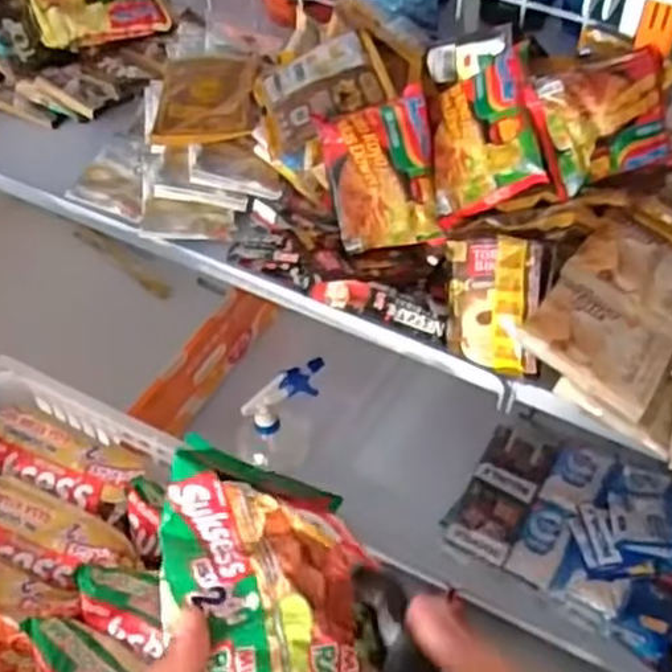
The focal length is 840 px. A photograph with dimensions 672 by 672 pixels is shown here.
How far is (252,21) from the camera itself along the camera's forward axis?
1009 millimetres

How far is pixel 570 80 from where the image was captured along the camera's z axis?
689 mm

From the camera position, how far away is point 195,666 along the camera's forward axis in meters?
0.301

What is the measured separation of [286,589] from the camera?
311 mm

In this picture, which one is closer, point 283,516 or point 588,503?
point 283,516

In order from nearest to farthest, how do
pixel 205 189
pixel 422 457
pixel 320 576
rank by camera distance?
1. pixel 320 576
2. pixel 205 189
3. pixel 422 457

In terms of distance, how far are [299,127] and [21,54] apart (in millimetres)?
376

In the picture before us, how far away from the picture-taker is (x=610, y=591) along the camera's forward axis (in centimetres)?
95.6

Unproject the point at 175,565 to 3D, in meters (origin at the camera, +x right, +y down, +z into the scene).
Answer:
(-0.061, 0.087, 0.320)

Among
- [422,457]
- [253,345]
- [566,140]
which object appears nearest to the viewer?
[566,140]

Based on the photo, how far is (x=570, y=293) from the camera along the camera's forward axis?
2.231ft

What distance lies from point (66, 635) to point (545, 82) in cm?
56.5

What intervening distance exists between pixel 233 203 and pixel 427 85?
217mm

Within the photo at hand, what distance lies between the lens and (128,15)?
3.117 ft

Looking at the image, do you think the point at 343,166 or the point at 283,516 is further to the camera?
the point at 343,166

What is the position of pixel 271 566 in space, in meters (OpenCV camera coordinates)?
(-0.024, 0.087, 0.315)

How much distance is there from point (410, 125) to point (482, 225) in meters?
0.110

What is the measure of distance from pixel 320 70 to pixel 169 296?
23.16 inches

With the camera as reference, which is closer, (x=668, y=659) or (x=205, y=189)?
(x=205, y=189)

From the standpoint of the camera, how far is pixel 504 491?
103.8 cm

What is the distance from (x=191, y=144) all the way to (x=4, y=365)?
26.9 centimetres

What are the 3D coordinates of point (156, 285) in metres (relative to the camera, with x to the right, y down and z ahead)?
(-0.271, -0.077, 1.281)

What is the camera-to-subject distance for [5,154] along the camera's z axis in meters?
0.928
